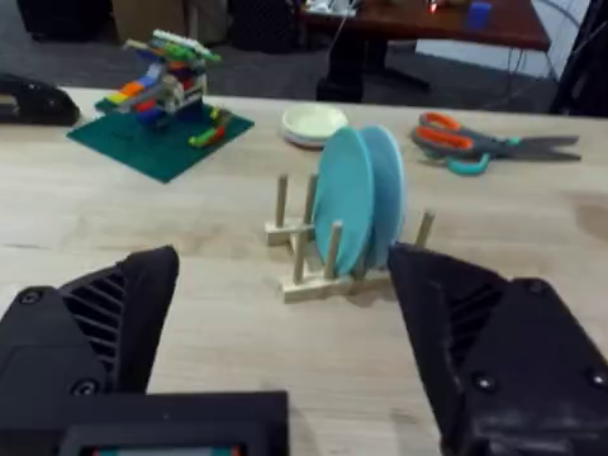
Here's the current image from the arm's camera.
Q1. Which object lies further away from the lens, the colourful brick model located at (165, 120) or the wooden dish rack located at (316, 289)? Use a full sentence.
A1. Comparing the wooden dish rack located at (316, 289) and the colourful brick model located at (165, 120), the more distant object is the colourful brick model.

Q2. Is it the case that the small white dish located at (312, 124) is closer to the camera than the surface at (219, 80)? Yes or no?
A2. Yes.

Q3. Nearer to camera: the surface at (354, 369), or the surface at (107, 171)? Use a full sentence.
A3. Between the surface at (354, 369) and the surface at (107, 171), the one closer to the camera is the surface at (354, 369).

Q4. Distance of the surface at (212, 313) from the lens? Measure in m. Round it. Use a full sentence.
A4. The range from the camera to the surface at (212, 313) is 0.36 m.

